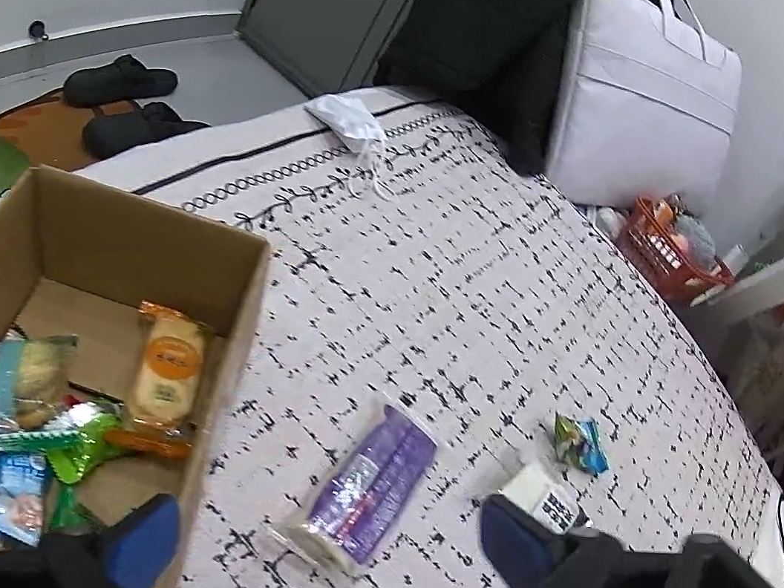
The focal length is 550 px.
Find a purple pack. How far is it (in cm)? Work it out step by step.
Pixel: (368, 485)
Opposite edges: (337, 469), (398, 520)
Apparent size = sqrt((398 - 337)^2 + (520 - 469)^2) = 80 px
Physical size ≈ 4.5 cm
Distance from the camera = focal length * physical size / apparent size = 550 * 4.5 / 80 = 30.9 cm
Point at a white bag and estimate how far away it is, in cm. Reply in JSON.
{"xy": [643, 99], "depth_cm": 52.7}
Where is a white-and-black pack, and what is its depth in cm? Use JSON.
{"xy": [543, 497], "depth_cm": 34.3}
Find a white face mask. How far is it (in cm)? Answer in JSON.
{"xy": [350, 118], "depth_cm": 46.8}
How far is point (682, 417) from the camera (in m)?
0.479
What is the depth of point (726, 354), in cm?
81.2
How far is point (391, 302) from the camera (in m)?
0.419
